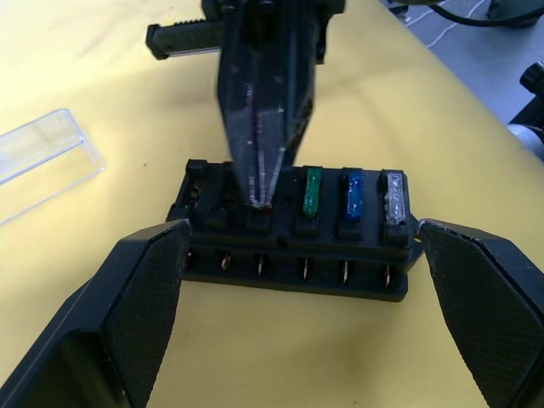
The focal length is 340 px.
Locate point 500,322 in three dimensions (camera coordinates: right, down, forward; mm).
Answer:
(46, 24, 66)

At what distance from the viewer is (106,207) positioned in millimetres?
166

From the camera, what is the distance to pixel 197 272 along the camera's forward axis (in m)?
0.133

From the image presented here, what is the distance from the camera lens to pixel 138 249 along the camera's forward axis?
72 mm

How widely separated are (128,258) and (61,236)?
0.373ft

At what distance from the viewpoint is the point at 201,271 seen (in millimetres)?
132

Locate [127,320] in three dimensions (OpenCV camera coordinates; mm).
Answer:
(-27, 22, 62)

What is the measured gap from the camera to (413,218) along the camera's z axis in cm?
12.1

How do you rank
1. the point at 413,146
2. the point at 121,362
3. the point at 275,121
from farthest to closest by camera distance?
1. the point at 413,146
2. the point at 275,121
3. the point at 121,362

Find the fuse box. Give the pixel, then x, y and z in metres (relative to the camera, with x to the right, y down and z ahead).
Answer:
(293, 246), at (0.008, 0.015, 0.117)

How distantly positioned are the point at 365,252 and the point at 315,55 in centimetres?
7.3

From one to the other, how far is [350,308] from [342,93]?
13.2 centimetres

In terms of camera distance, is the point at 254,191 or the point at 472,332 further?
the point at 254,191

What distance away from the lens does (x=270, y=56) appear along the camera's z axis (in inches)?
4.39

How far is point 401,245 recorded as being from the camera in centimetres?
11.2

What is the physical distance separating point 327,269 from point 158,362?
0.231 feet

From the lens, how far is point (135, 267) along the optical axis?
6.7 cm

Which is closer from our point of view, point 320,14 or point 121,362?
point 121,362
